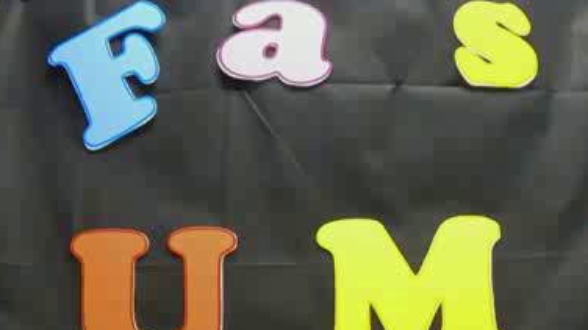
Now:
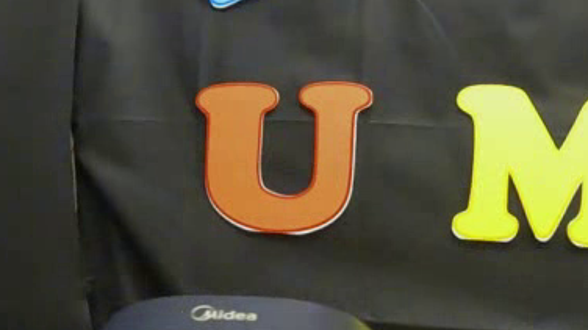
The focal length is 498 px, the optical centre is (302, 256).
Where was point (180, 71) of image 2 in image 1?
[55, 214]
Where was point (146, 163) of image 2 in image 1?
[25, 307]
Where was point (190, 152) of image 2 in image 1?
[66, 297]
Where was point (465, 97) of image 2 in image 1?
[324, 234]
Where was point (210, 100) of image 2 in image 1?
[83, 246]
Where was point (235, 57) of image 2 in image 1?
[106, 201]
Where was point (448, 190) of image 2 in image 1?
[313, 323]
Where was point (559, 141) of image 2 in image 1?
[416, 267]
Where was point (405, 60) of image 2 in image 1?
[267, 200]
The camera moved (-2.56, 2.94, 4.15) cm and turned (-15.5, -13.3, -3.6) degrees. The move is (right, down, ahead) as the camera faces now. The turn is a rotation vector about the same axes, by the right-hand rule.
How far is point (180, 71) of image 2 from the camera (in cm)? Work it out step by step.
Match in image 1: (55, 214)
Lens distortion: too large to triangulate
Depth ≈ 85.6 cm
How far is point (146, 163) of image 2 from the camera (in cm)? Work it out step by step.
Match in image 1: (25, 307)
Lens distortion: too large to triangulate
Depth ≈ 88.2 cm
